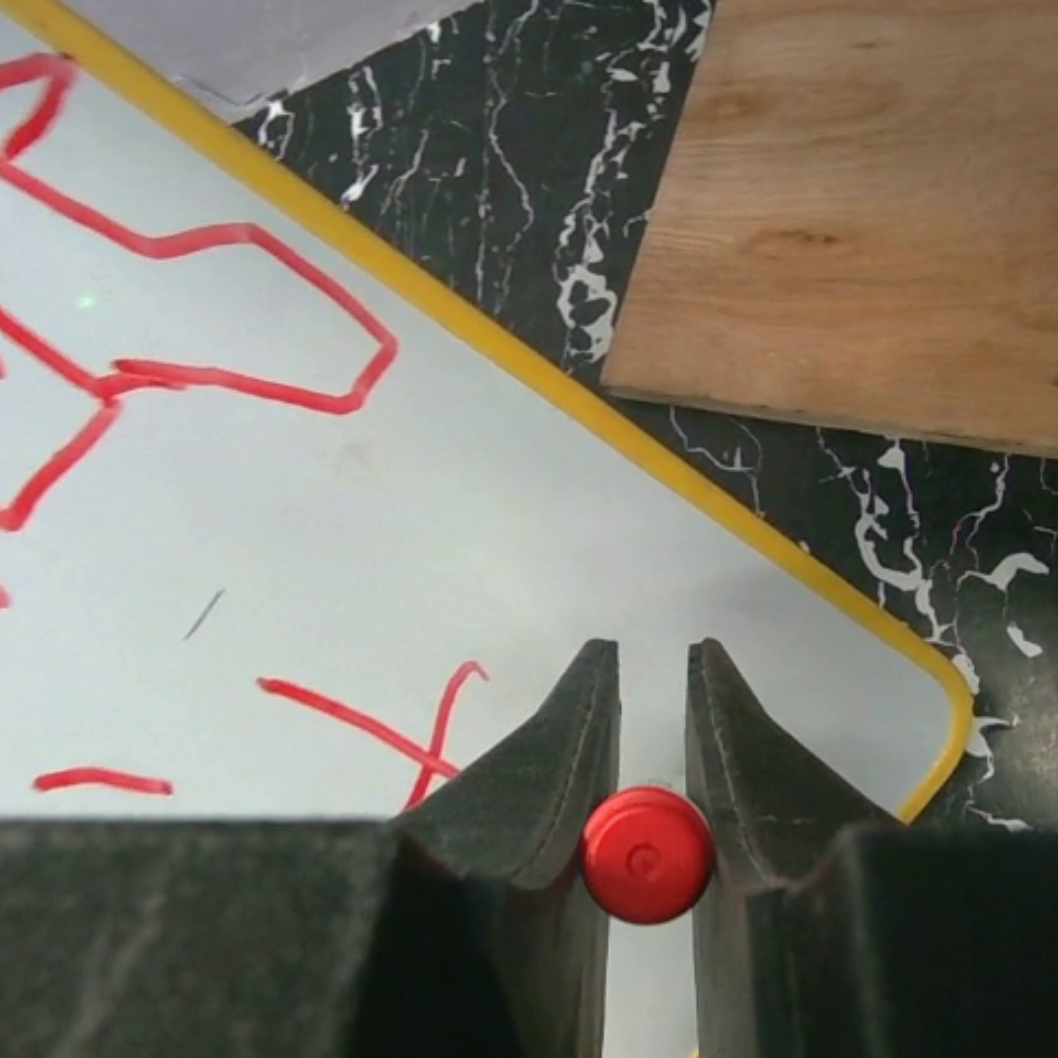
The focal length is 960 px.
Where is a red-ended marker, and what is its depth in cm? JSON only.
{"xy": [646, 838], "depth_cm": 9.1}
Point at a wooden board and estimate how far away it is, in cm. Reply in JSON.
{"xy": [913, 276], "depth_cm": 29.0}
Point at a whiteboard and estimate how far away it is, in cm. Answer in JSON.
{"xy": [179, 505], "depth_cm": 16.2}
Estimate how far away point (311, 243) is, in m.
0.154
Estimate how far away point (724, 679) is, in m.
0.126
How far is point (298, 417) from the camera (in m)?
0.163
